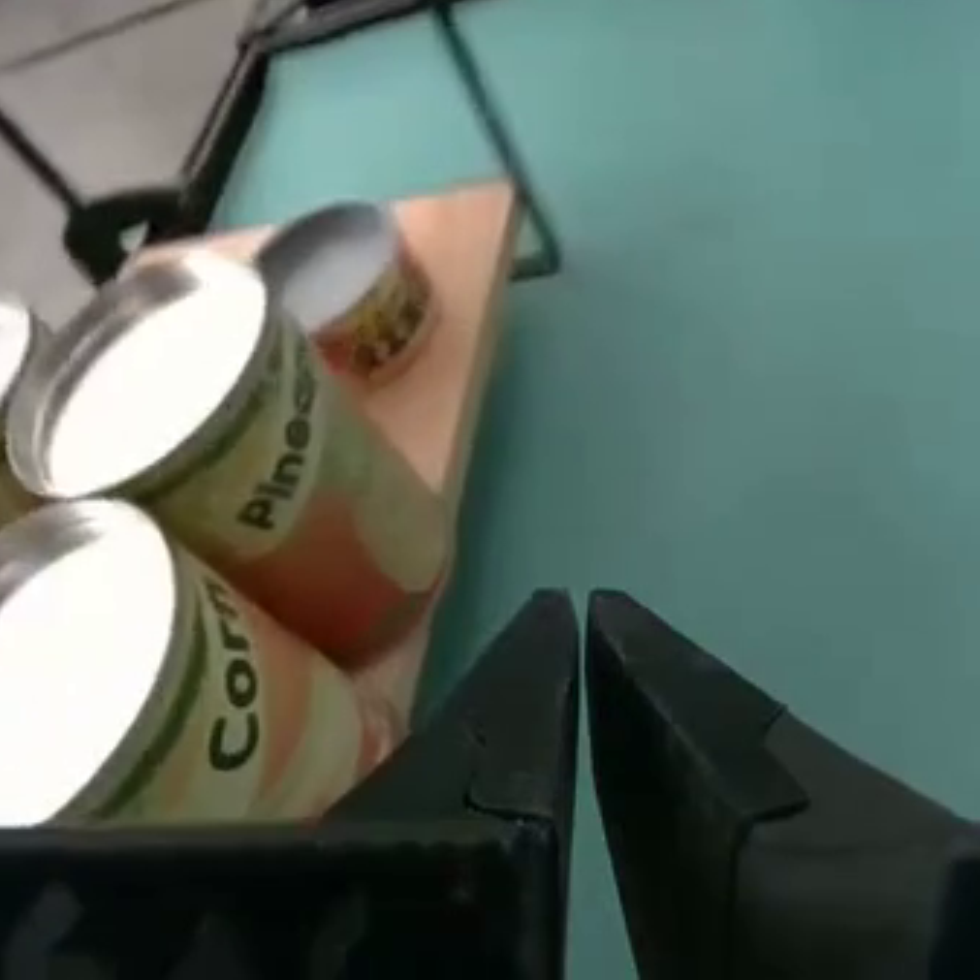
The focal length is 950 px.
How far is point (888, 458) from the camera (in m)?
0.281
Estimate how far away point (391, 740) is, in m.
0.223
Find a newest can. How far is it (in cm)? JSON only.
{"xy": [341, 271], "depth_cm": 30.7}
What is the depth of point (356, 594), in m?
0.235
